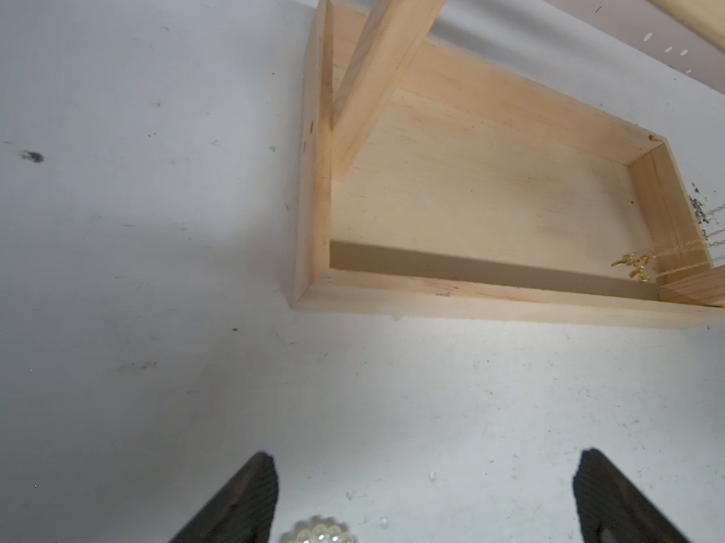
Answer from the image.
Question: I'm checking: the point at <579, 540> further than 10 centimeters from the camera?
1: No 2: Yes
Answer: 2

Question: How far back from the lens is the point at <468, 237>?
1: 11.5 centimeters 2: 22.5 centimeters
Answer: 2

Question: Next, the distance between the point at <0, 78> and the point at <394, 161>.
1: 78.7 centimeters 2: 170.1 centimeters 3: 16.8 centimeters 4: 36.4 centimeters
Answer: 3

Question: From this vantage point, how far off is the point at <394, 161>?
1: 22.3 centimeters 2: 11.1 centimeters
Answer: 1

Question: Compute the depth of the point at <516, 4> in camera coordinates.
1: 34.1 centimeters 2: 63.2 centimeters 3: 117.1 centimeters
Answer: 1

